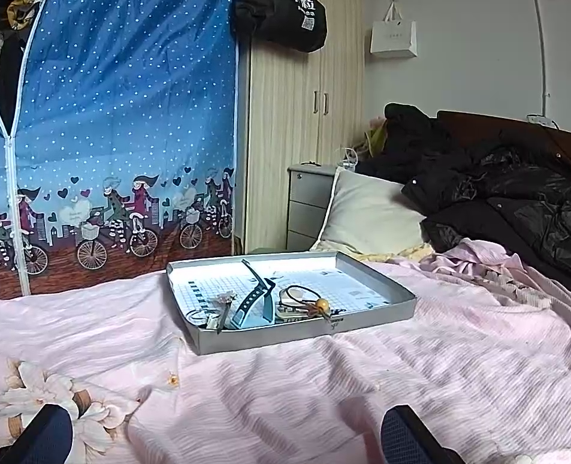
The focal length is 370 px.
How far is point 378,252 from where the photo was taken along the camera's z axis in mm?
991

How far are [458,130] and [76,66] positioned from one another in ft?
4.40

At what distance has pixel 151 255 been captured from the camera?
115.6 cm

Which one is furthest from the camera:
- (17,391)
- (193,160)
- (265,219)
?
(265,219)

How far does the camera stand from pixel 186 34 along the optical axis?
1.09m

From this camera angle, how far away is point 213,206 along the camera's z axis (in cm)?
131.1

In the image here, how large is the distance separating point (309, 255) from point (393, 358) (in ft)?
1.08

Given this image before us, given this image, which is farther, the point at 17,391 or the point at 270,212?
the point at 270,212

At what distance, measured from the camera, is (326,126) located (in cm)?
161.6

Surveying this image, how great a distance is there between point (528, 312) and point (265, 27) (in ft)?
3.84

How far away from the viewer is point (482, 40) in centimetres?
128.4

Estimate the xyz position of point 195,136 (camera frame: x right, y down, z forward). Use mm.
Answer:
(-286, -323, 1168)

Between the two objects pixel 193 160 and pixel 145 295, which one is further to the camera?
pixel 193 160

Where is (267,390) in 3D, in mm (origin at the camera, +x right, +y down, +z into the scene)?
(-16, 164, 358)

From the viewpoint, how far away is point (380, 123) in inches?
60.70

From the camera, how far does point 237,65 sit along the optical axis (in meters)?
1.27

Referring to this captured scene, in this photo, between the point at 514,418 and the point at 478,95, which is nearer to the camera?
the point at 514,418

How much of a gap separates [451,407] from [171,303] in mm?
406

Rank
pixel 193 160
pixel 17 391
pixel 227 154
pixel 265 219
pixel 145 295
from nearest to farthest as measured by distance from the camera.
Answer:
pixel 17 391 → pixel 145 295 → pixel 193 160 → pixel 227 154 → pixel 265 219

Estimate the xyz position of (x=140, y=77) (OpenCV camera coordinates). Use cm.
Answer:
(-42.1, -50.0, 101.5)

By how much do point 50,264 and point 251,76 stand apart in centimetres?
98.5

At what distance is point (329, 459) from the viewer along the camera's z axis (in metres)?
0.25

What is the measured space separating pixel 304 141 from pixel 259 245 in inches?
19.29
